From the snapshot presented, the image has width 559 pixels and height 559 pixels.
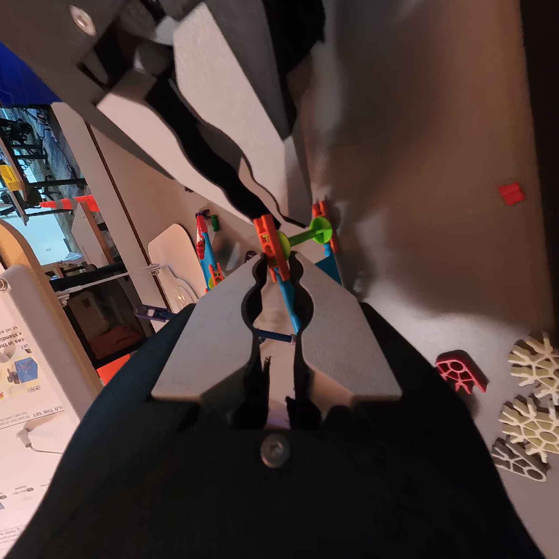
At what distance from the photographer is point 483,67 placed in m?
0.103

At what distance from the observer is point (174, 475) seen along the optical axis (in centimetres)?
4.5

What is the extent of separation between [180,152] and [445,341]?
18.1 cm

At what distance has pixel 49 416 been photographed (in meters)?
0.269

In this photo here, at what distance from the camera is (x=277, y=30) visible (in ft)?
0.222

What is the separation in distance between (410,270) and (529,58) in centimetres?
9.8

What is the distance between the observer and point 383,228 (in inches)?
6.04

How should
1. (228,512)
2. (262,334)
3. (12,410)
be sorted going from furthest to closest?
(12,410) → (262,334) → (228,512)

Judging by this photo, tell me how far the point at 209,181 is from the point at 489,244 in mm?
142

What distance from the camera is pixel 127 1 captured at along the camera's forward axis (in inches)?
2.51

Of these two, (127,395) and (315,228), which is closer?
(127,395)

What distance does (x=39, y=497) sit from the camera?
0.290 m

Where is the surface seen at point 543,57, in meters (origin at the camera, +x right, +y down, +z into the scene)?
(0.091, -0.077, 0.086)

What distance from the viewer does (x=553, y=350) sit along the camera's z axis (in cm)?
11.8

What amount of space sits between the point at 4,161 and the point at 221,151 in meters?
4.929

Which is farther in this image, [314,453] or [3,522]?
[3,522]

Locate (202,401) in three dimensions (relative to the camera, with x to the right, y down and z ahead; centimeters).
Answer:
(-2.0, 3.1, 6.2)

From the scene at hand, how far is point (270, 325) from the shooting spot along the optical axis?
0.899ft

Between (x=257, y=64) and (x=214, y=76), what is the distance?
1.5 cm

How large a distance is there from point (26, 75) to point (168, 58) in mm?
343

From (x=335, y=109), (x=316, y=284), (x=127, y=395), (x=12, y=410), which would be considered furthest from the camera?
(x=12, y=410)

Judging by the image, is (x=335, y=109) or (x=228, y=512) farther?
(x=335, y=109)

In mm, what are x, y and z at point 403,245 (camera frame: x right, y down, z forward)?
(76, -20, 149)
